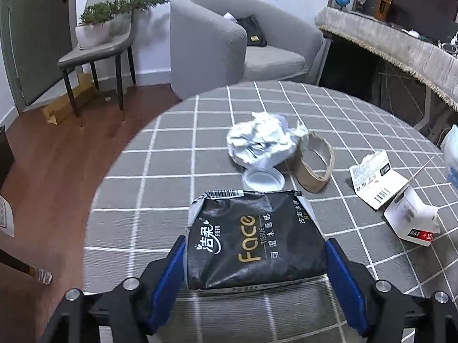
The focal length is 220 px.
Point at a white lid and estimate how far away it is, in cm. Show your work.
Location: (269, 179)
Edges: (242, 181), (284, 179)
Size in pixels = √((284 − 242)² + (181 − 179)²) = 42 px
Real size ≈ 3.3 cm
Depth = focal length × real size / size in pixels = 220 × 3.3 / 42 = 17.3 cm
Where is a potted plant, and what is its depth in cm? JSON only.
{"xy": [93, 29], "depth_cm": 71.3}
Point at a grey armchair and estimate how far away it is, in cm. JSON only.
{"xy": [210, 55], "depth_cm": 74.1}
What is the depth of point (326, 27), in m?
1.22
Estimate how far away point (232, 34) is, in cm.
63.6
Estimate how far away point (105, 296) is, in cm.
6.5
